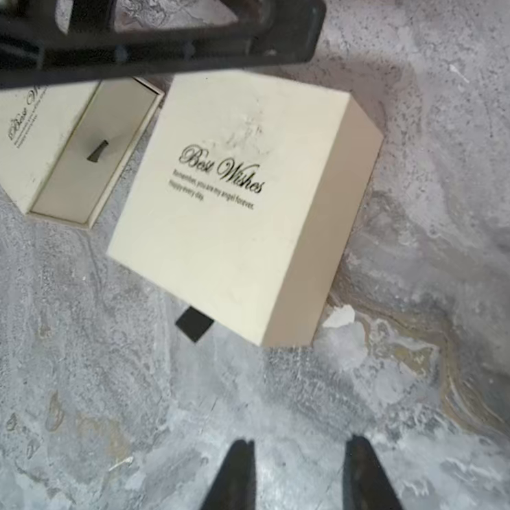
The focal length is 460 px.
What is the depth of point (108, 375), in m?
0.212
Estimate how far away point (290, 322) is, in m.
0.152
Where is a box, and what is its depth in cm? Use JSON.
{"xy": [244, 196], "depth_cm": 15.5}
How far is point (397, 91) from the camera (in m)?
0.177
